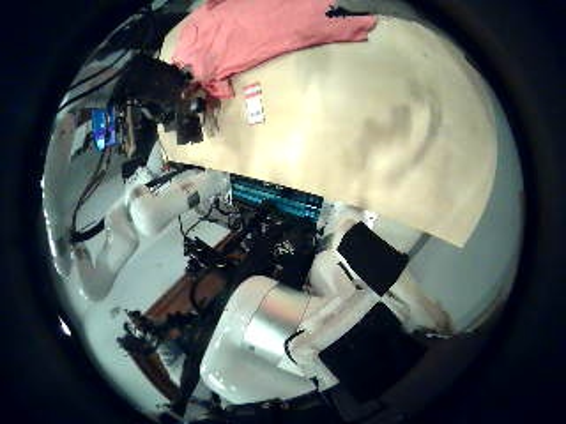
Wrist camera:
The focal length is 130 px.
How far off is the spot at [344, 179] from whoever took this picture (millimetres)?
242 millimetres
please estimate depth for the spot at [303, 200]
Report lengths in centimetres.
36.9 centimetres
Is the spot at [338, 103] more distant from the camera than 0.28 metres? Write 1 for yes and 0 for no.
0
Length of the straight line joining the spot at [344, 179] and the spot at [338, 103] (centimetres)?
14.1 centimetres
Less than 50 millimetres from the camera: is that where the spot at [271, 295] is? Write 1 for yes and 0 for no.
0
